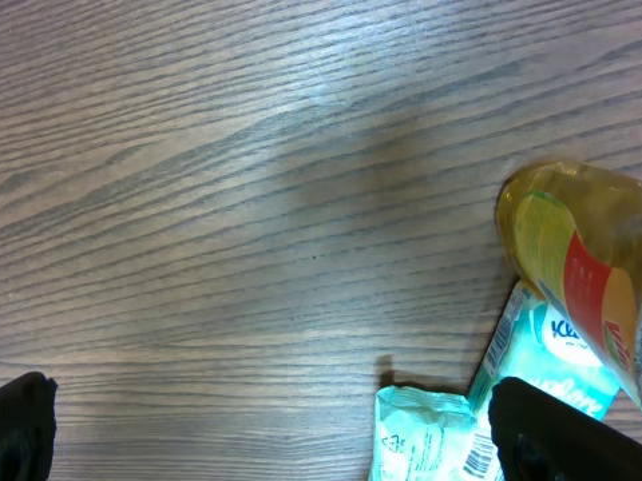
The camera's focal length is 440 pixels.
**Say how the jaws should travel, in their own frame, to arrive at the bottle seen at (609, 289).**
0.086 m to the right; 0.012 m up; 0.027 m forward.

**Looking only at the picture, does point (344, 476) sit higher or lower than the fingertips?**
Lower.

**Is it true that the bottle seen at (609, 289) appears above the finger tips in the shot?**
Yes.

